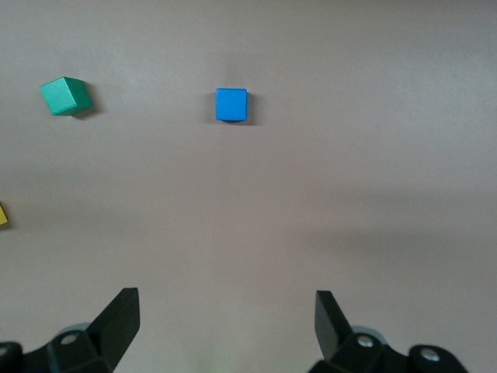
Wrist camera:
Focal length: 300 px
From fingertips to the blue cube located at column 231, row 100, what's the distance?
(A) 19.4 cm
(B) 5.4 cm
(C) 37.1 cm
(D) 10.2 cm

(C) 37.1 cm

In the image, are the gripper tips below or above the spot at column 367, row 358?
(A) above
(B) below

(A) above

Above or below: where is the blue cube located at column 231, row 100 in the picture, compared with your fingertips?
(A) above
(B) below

(A) above

